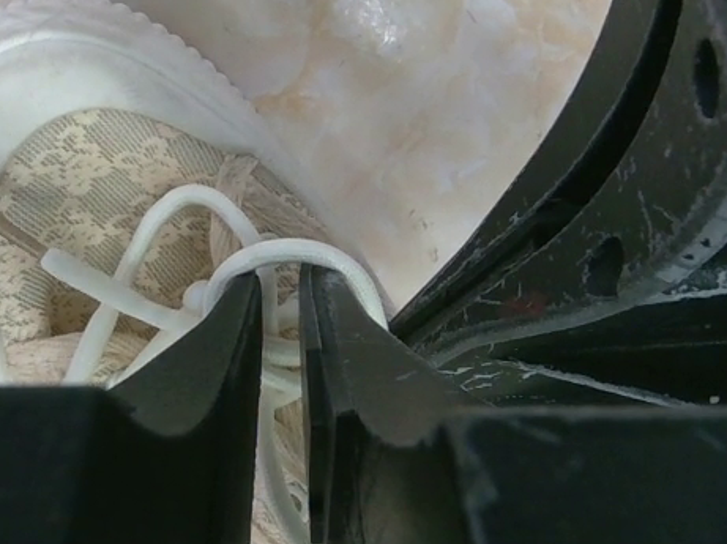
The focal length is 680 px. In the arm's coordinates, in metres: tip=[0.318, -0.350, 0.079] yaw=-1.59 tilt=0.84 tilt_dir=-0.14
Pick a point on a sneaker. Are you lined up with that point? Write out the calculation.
Sneaker: at (79, 125)
Spot straight below the gripper: (288, 277)
Gap right in the picture ≈ -0.045 m
Gap up in the picture ≈ 0.033 m
Picture right, in the arm's axes = (cos(yaw), sin(yaw)) = (cos(-1.59), sin(-1.59)) = (-0.019, -1.000)
Picture up, in the arm's axes = (-sin(yaw), cos(yaw)) = (1.000, -0.019)
Move = gap right · picture right + gap up · picture up = -0.045 · (-0.019, -1.000) + 0.033 · (1.000, -0.019) = (0.034, 0.044) m
Target = tip + move = (0.318, -0.350) + (0.034, 0.044) = (0.352, -0.306) m
Distance to move = √(0.034² + 0.044²) = 0.056 m
Lined up (within 0.02 m)? 0.056 ≥ 0.02, so no
